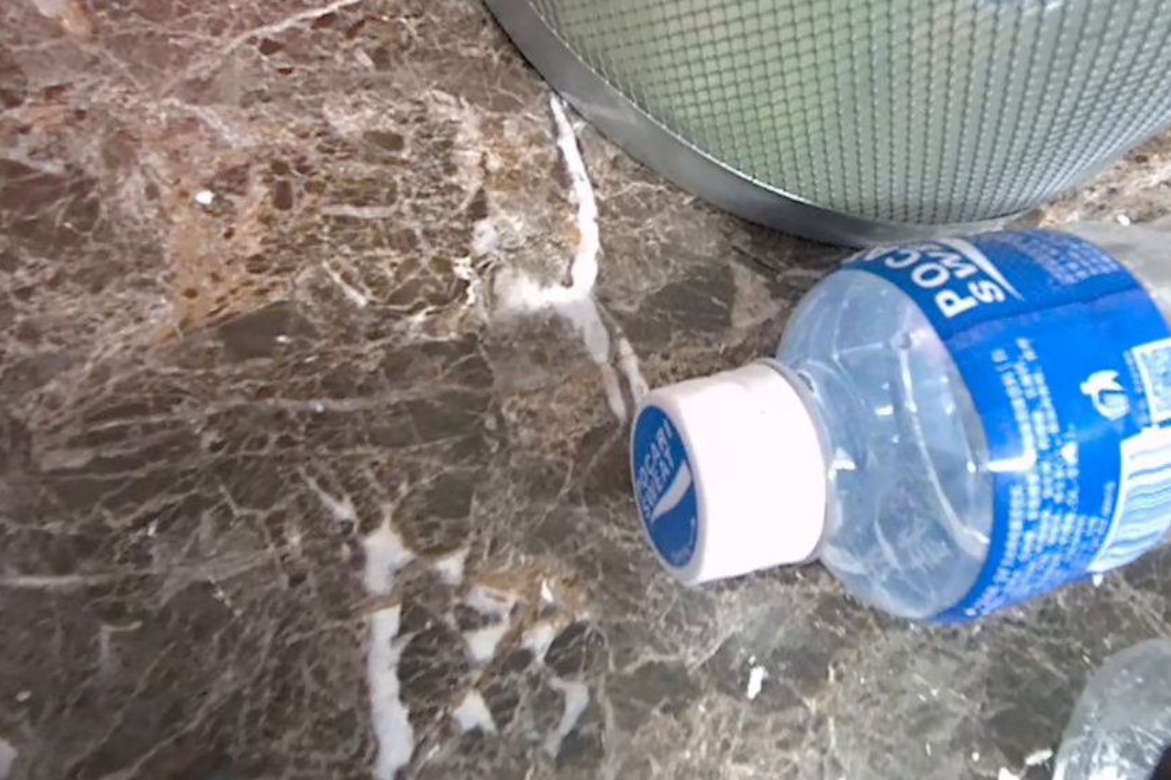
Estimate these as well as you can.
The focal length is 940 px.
Operator: Determine whether the white cap seen at <728, 448> is narrower than 2 centimetres. Answer yes or no.
Robot: no
Operator: What's the 3D distance the white cap seen at <728, 448> to the blue-labelled bottle seen at <1023, 408>, in centimeters?
Robot: 4.7 centimetres
